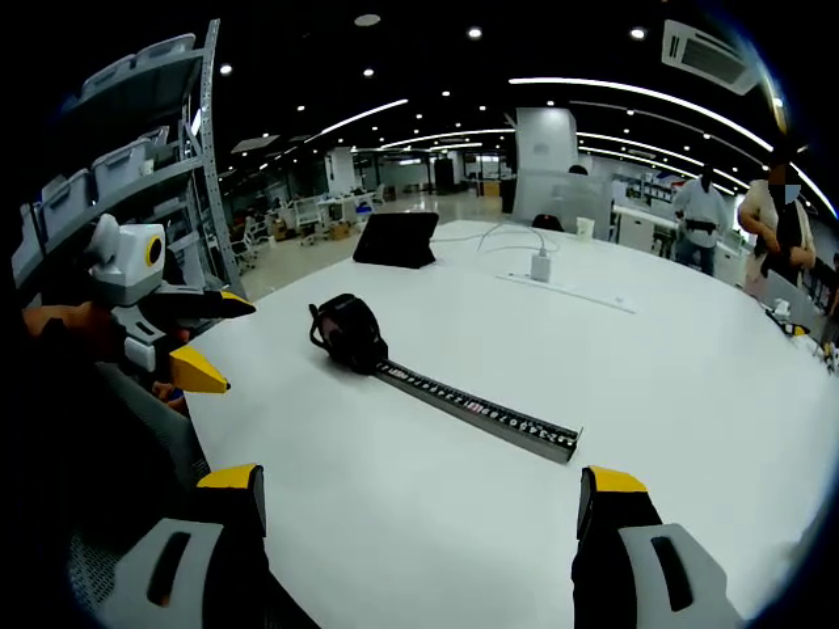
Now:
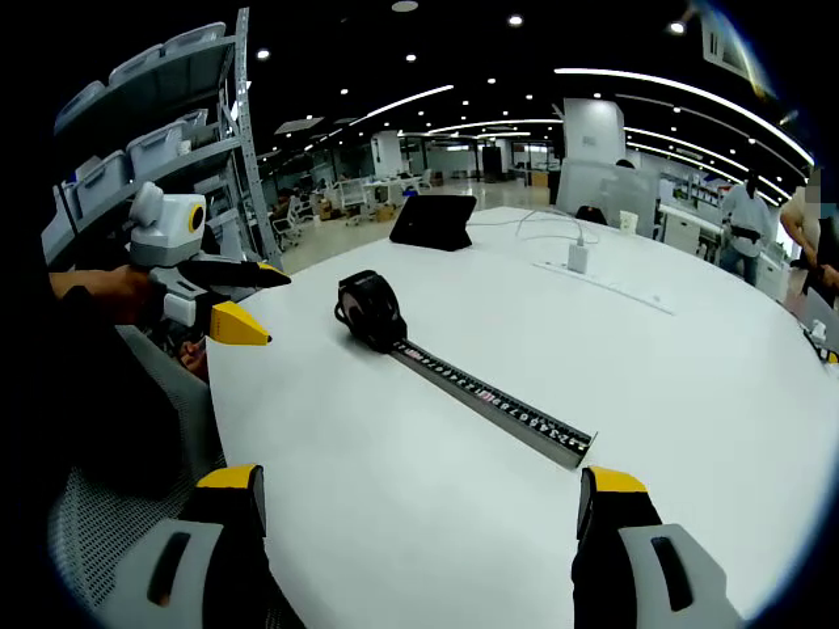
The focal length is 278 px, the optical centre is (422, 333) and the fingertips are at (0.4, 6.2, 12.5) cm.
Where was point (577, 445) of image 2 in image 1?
[566, 442]
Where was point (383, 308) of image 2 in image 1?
[365, 331]
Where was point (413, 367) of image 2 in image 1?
[399, 386]
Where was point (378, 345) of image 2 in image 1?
[361, 367]
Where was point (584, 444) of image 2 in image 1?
[572, 440]
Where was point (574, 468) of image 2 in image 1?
[566, 463]
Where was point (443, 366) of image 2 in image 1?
[429, 383]
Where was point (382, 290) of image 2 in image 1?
[362, 313]
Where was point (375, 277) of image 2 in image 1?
[354, 300]
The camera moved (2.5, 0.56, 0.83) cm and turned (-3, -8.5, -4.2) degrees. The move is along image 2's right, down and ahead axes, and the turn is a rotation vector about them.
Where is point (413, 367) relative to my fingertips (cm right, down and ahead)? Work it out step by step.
In image 1: (399, 386)
Lens distortion: small
Corrected for the turn = (399, 386) rotated by (3, 8.5, 4.2) degrees = (437, 371)
Parallax in x = 437 − 413 = 24 px
Pixels from centre = 437 − 422 = 15 px
Depth = (focal length × move right − pixels from centre × move ahead) ÷ parallax = (278 × 2.5 − 15 × 0.83) ÷ 24 = (695 − 12.45) ÷ 24 = 682.55 ÷ 24 = 28.4 cm
Right of the camera = (x − centre x) × depth ÷ focal length = (413 − 422) × 28.4 ÷ 278 = -0.9 cm
Down from the camera = (y − centre y) × depth ÷ focal length = (367 − 333) × 28.4 ÷ 278 = 3.5 cm
Offset = (right, down, depth) − fingertips = (-0.9, 3.5, 28.4) − (0.4, 6.2, 12.5) = (-1.3, -2.7, 15.9) cm
Is that point where the fingertips would close? no
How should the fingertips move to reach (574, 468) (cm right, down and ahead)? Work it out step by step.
In image 1: (566, 463)
Lens distortion: too large to triangulate
Depth by eye ≈ 17.4 cm
Right of the camera ≈ 11.8 cm
Down from the camera ≈ 10.5 cm
Offset = (right, down, depth) − fingertips = (11.8, 10.5, 17.4) − (0.4, 6.2, 12.5) = (11.4, 4.3, 4.9) cm
Is that point where the fingertips would close? no
